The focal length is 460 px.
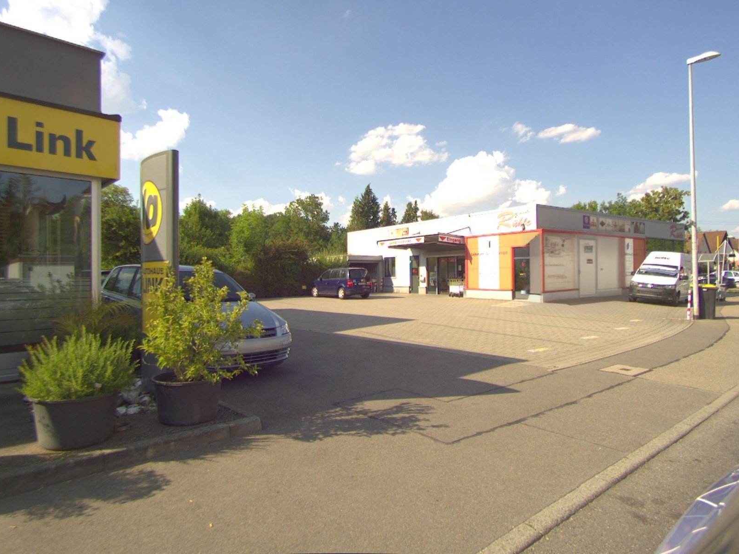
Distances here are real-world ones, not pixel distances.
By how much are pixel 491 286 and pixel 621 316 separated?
8887 millimetres

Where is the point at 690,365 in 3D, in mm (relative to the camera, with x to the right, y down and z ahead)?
(5028, 1346, 7519)

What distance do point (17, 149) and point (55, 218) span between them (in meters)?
0.89

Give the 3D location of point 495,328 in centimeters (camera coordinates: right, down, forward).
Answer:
(316, 127, 1180)

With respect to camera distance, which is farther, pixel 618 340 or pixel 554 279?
pixel 554 279

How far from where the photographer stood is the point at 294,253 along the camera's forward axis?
27598 millimetres

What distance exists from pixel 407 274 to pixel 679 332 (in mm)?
20441

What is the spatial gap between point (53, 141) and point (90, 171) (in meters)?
0.51

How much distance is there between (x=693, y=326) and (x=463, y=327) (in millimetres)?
6144

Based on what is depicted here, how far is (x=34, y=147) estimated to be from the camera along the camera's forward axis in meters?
5.44

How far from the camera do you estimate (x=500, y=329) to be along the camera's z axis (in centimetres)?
1178

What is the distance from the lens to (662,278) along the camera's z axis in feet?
69.9

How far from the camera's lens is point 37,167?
5.50 metres

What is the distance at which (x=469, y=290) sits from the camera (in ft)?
80.2

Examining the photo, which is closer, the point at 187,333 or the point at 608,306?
the point at 187,333

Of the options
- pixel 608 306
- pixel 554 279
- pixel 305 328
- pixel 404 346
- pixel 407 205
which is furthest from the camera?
pixel 407 205

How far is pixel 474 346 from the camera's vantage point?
9259 millimetres

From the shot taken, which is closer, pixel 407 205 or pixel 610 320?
pixel 610 320

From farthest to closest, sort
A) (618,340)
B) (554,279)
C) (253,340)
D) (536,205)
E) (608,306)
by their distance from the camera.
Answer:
1. (554,279)
2. (536,205)
3. (608,306)
4. (618,340)
5. (253,340)

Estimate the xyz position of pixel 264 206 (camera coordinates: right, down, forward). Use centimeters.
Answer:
(-631, -407, 2708)

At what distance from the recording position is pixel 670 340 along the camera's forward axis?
394 inches

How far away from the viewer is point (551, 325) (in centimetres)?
1248

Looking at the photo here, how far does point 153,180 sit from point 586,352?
7670mm
